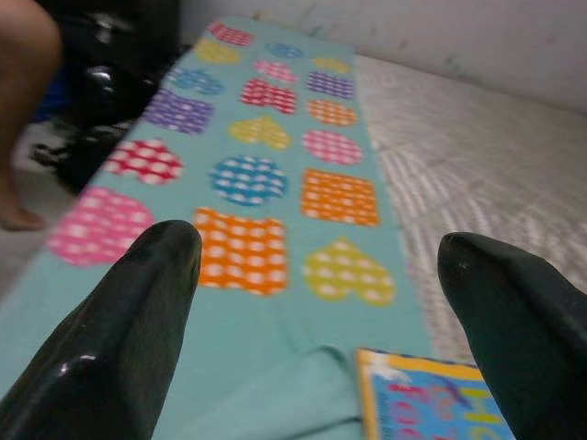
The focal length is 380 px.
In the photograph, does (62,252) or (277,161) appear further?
(277,161)

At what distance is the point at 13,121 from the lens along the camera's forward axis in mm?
772

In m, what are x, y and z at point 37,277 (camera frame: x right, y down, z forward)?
(-0.274, 0.062, 0.404)

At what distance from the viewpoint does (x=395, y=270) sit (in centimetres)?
54.8

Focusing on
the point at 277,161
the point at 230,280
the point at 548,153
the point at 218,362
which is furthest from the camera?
the point at 548,153

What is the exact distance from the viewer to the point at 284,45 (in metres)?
1.183

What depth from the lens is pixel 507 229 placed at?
2.297ft

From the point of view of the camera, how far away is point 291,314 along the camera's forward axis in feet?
1.462

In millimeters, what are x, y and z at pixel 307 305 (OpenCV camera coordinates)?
(17, 105, 463)

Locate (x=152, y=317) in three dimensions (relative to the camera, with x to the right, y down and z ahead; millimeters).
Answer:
(-25, 18, 68)

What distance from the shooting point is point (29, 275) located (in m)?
0.404

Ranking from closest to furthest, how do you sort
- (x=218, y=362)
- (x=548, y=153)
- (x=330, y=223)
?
(x=218, y=362), (x=330, y=223), (x=548, y=153)

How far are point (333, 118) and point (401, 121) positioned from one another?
8.20 inches

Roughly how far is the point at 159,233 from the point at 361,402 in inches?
13.87

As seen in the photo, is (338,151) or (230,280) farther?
(338,151)

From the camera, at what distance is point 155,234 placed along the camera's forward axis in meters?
0.087

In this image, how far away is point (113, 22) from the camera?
100.5cm

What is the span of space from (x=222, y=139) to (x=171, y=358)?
2.179ft

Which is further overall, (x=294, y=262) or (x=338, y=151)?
(x=338, y=151)

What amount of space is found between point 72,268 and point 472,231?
2.045 feet

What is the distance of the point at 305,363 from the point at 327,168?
41.2 centimetres

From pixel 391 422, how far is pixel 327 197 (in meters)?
0.374

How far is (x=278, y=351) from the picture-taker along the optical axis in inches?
15.83
